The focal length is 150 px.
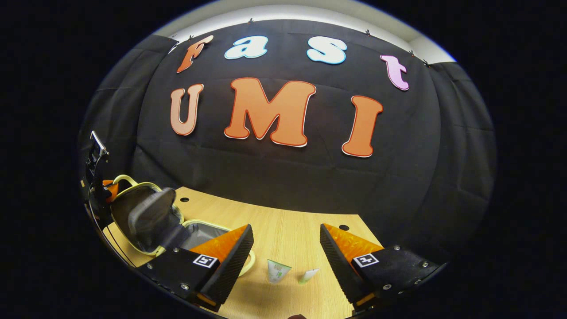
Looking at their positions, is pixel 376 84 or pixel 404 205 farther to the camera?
pixel 404 205

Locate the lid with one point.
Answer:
(146, 215)

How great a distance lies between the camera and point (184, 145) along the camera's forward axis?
636 mm

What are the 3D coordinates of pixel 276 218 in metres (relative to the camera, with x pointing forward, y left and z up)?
(0.649, 0.027, -0.235)

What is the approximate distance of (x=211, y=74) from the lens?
45.4cm

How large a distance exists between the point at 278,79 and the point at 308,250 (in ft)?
2.41

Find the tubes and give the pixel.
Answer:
[278, 270]

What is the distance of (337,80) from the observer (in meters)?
0.42

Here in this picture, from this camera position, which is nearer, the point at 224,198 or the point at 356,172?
the point at 356,172

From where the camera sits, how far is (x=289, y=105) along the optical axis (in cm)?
48.8

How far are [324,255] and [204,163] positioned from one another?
2.296ft

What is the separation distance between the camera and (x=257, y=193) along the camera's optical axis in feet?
2.22

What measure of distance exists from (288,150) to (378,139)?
392mm

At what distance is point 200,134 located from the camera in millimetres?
584

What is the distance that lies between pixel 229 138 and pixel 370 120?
589mm

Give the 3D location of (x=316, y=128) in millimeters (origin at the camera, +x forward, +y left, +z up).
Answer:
(517, -132, 192)

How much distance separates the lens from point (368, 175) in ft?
1.88

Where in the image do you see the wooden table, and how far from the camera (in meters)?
[283, 230], 0.570 meters

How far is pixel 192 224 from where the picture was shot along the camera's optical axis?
0.39 metres

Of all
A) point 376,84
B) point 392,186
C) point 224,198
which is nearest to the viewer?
point 376,84
